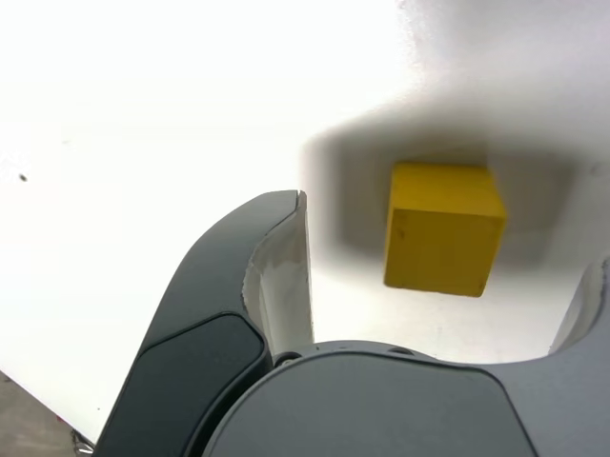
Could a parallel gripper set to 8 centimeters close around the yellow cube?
Yes
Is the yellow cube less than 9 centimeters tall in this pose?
Yes
